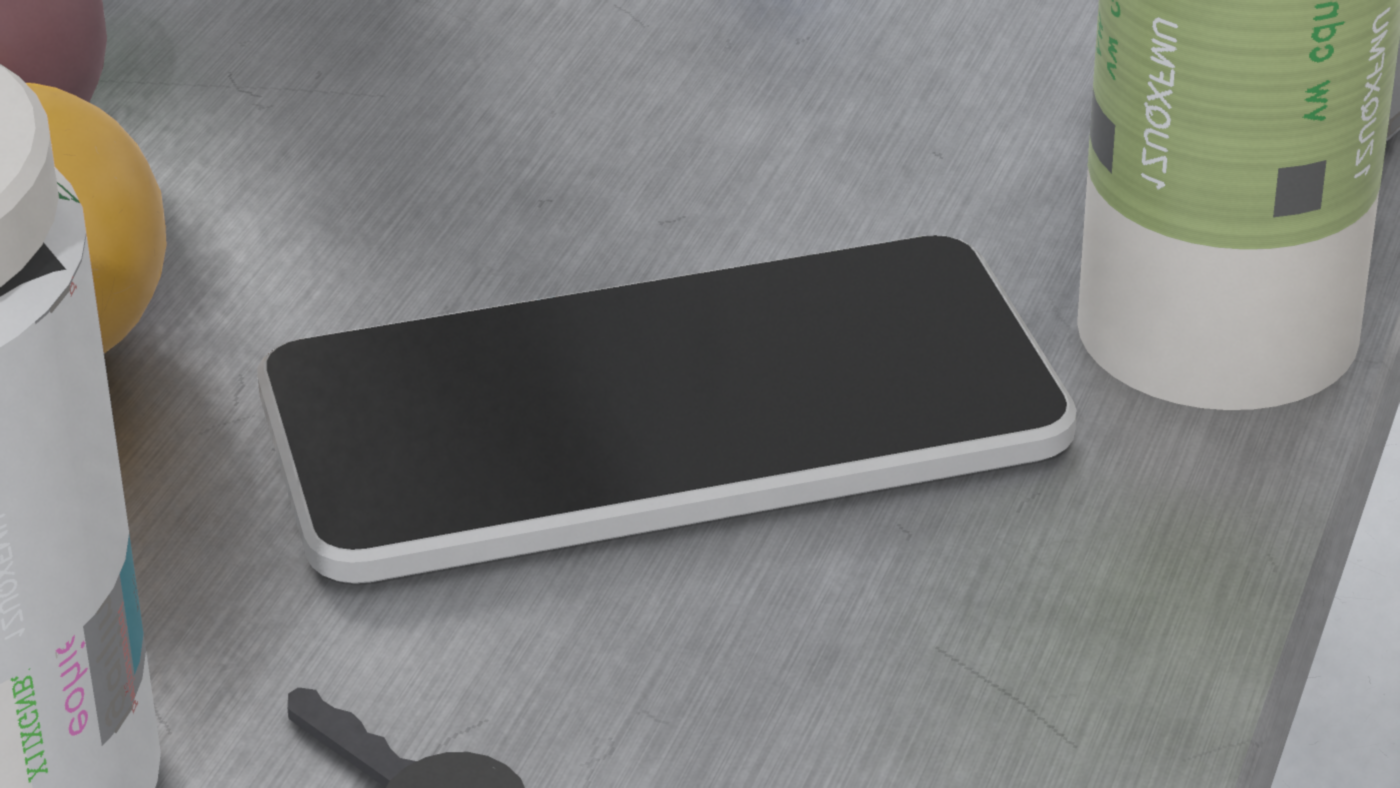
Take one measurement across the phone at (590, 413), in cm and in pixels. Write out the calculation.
Actual size ≈ 15.9 cm
Opposite edges: (281, 470), (1031, 334)
Size in the image = √((1031 - 281)² + (470 - 334)²) = 762 px
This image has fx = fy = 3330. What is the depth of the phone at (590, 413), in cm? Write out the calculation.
Distance from the camera = focal length × actual size / size in the image = 3330 × 15.9 / 762 = 69.5 cm
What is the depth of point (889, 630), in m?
0.634
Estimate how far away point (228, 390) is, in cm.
69.9
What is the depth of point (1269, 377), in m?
0.686
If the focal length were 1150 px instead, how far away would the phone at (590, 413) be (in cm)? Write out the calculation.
Distance from the camera = focal length × actual size / size in the image = 1150 × 15.9 / 762 = 24.0 cm
